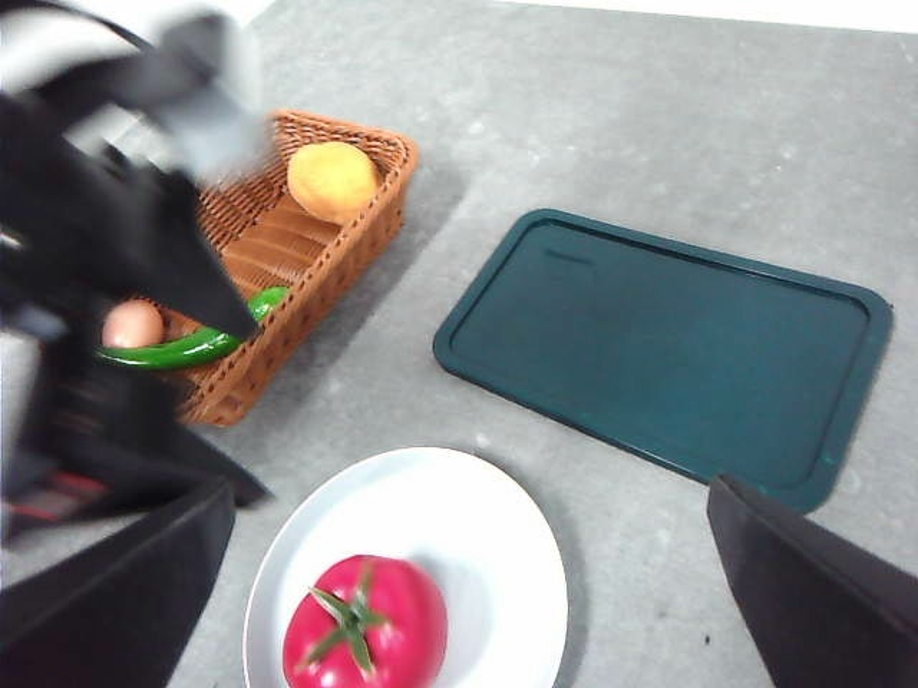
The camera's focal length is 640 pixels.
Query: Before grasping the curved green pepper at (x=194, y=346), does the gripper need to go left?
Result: yes
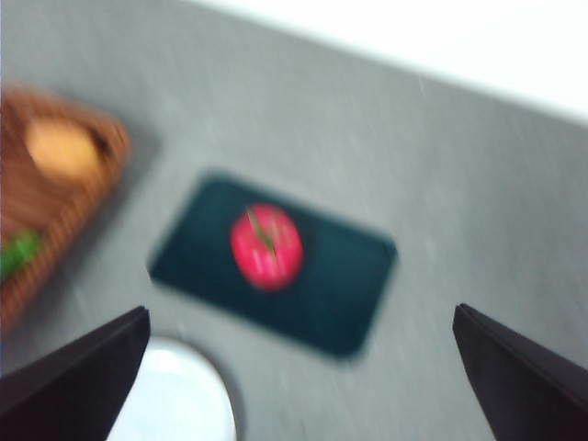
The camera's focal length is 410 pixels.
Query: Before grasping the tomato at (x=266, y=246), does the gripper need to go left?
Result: yes
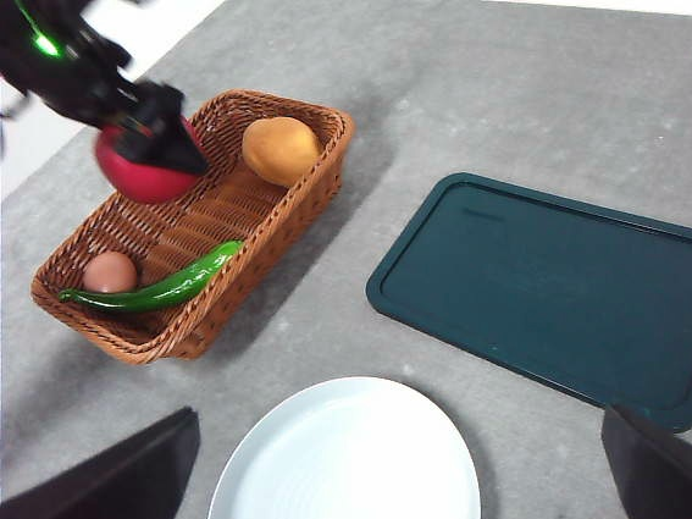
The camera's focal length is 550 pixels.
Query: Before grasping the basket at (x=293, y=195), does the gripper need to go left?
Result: yes
